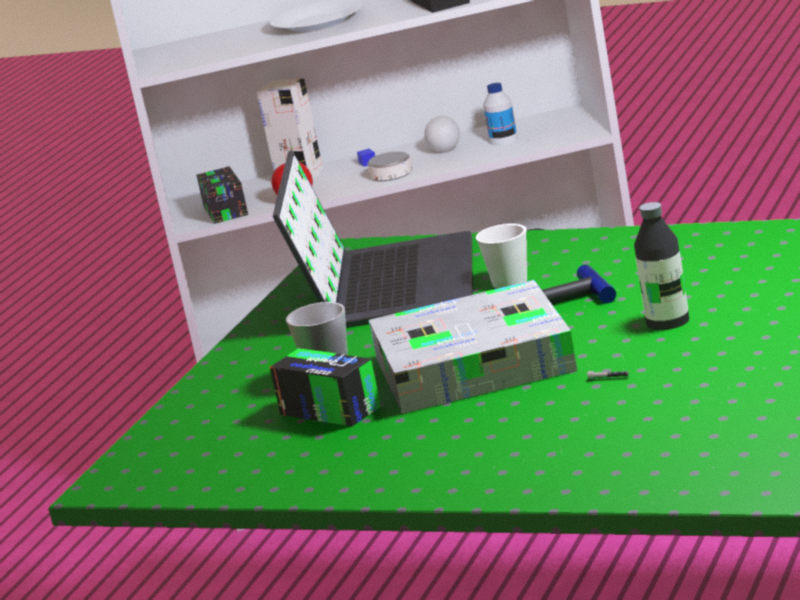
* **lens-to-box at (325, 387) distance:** 3.00 meters
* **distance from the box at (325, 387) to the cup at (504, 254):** 0.47 meters
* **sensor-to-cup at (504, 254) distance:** 3.35 meters
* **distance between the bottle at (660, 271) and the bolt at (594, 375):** 0.19 meters
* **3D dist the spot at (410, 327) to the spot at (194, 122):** 1.43 meters
